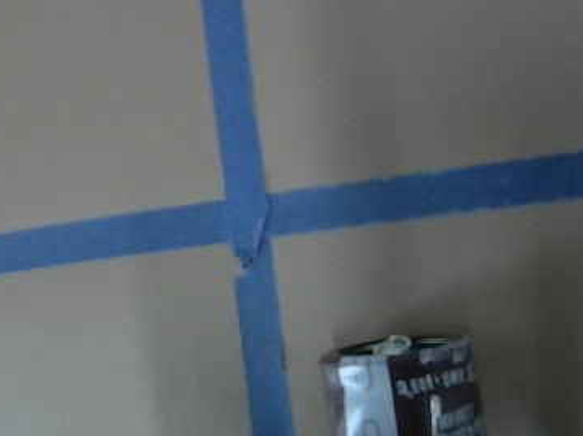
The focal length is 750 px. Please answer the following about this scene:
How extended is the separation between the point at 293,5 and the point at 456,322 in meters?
0.080

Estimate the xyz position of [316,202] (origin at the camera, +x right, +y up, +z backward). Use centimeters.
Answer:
(0.6, 0.3, -17.0)

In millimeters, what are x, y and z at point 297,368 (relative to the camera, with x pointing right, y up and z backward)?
(1, -34, -170)

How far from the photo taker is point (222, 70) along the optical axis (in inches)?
6.95

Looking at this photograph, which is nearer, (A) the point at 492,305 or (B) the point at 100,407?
(A) the point at 492,305

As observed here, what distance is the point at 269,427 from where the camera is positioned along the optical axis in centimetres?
17.2

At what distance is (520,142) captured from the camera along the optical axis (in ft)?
0.514

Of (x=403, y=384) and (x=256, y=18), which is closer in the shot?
(x=403, y=384)

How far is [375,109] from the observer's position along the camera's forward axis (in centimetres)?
16.6

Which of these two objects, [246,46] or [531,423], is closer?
[531,423]

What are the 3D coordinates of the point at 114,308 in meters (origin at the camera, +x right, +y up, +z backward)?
(-0.042, -0.022, -0.184)

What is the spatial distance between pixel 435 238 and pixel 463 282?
0.037 feet

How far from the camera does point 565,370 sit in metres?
0.153

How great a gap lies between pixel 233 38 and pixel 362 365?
0.083 metres

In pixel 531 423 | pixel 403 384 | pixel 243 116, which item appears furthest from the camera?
pixel 243 116

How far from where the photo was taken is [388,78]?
16.5 cm

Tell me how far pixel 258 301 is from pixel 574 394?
2.83 inches

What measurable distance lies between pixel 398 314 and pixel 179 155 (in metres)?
0.063

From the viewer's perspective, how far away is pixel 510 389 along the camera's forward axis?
0.156 meters

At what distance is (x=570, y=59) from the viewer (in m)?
0.154

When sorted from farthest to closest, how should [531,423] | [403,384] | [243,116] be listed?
[243,116], [531,423], [403,384]

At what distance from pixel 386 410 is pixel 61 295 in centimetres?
9.2

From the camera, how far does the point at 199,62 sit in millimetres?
178
